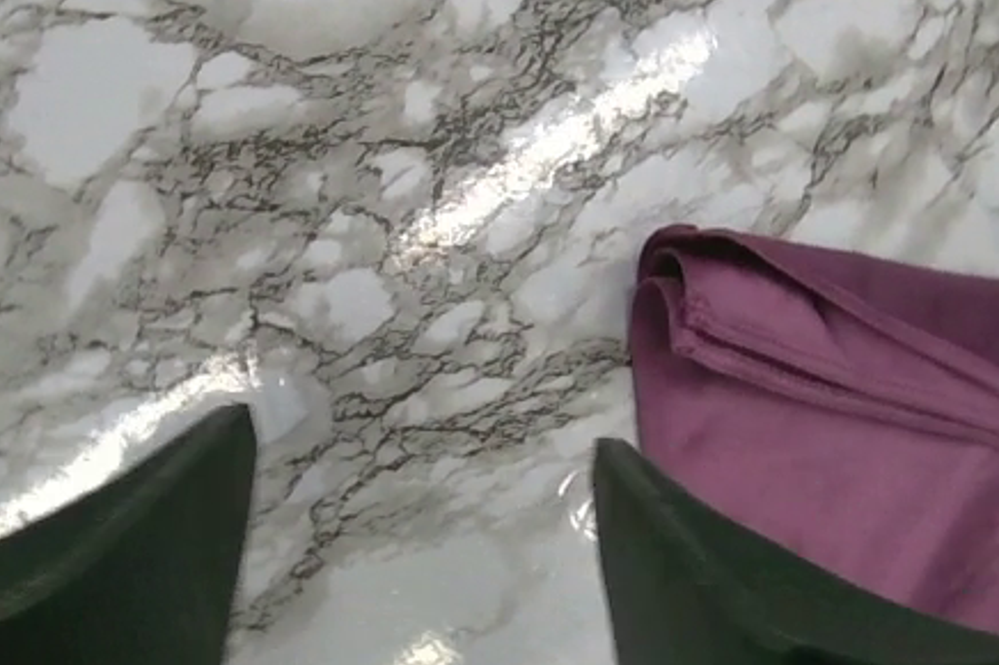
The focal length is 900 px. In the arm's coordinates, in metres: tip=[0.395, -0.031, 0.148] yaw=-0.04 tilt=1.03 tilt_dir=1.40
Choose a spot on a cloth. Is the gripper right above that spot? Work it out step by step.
Cloth: pixel (961, 441)
Where the gripper would land: (348, 468)
Offset right in the image ≈ 0.223 m
Offset up in the image ≈ 0.009 m
Image right, in the arm's axes = (cos(yaw), sin(yaw)) = (cos(-0.04), sin(-0.04)) = (0.999, -0.040)
Image up, in the arm's axes = (-sin(yaw), cos(yaw)) = (0.040, 0.999)
Move = offset right · image right + offset up · image up = 0.223 · (0.999, -0.040) + 0.009 · (0.040, 0.999) = (0.223, 0.000) m
New position = tip + move = (0.395, -0.031) + (0.223, 0.000) = (0.618, -0.031) m
Distance to move = √(0.223² + 0.000²) = 0.223 m
Lined up (within 0.02 m)? 0.223 ≥ 0.02, so no
